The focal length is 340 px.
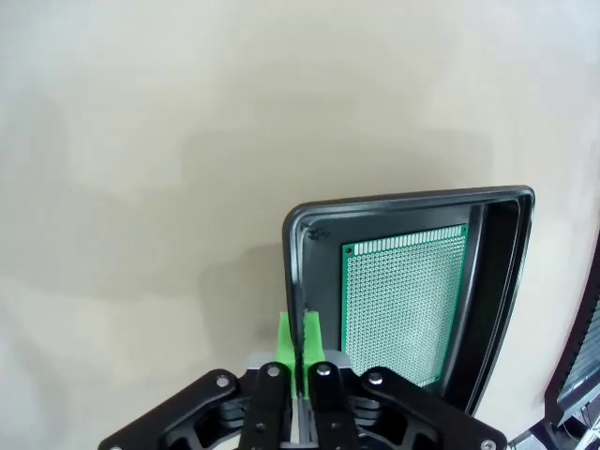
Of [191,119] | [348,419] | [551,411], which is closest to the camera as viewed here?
[348,419]

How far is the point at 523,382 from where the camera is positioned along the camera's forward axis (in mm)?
301

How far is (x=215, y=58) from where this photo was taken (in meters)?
0.142

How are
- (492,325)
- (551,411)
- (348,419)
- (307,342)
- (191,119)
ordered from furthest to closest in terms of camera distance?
(551,411), (492,325), (191,119), (307,342), (348,419)

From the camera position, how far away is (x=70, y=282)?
14.9cm

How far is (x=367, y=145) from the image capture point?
175 mm

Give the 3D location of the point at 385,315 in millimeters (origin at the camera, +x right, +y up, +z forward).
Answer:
(45, -45, 170)

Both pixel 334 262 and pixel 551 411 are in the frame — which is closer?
pixel 334 262

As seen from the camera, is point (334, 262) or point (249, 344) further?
point (249, 344)

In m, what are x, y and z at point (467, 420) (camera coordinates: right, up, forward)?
(0.046, -0.053, 0.075)

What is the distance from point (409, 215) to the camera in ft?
0.520

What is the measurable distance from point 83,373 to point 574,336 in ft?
1.632

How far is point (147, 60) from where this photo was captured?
0.438ft

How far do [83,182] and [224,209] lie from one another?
0.239 ft

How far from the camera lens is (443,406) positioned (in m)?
0.083

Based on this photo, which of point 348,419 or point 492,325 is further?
point 492,325

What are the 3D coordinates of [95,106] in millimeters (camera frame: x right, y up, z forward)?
(-97, 58, 132)

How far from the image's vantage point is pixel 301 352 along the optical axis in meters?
0.126

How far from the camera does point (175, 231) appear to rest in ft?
0.521

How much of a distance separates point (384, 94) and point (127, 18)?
139 mm

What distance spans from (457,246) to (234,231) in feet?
0.388

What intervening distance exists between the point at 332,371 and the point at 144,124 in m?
0.133

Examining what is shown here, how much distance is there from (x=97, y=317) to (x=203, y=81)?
13.5 centimetres
